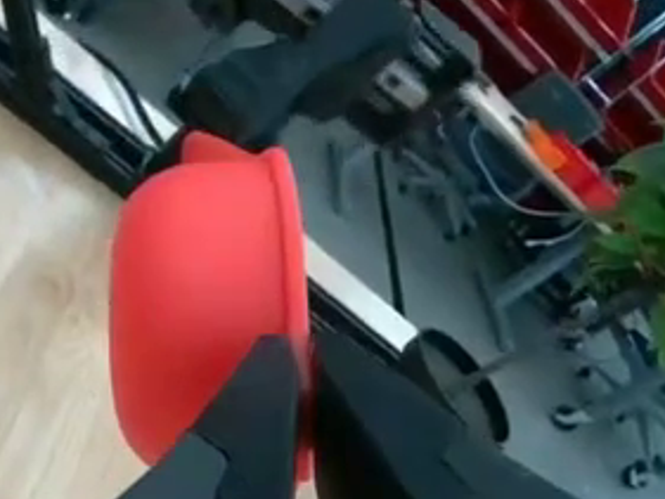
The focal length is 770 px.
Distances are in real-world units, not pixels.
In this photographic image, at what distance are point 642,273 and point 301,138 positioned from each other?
10.072 ft

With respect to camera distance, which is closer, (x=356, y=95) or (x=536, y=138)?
(x=356, y=95)

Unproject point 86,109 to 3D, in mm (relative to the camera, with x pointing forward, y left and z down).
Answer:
(654, 218, -124)

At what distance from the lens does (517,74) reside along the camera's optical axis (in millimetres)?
4328

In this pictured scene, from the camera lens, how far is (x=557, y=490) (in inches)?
2.63

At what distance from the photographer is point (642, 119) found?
4524 millimetres

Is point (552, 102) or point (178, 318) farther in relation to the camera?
point (552, 102)

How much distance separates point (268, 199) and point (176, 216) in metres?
0.014

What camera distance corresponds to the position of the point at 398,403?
0.083m

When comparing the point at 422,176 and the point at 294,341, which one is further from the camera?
the point at 422,176

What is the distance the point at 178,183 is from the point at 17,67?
1.781ft

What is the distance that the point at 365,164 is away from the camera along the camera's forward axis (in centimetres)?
399.7

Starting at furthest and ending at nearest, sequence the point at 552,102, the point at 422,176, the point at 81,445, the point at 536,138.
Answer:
the point at 422,176 > the point at 552,102 > the point at 536,138 > the point at 81,445

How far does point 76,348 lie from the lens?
1.621ft

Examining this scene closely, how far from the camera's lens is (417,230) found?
12.951ft

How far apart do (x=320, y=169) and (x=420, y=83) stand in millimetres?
3247

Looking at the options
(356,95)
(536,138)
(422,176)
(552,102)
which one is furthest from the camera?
(422,176)

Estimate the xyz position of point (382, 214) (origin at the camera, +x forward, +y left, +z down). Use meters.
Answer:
(3.724, -0.218, -0.170)

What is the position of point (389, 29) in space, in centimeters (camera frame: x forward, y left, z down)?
(27.3, -1.9, -7.7)

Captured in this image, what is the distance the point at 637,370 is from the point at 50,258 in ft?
12.502

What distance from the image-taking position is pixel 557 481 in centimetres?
325.3

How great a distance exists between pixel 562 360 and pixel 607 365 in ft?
0.948

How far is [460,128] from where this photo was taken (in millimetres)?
3965
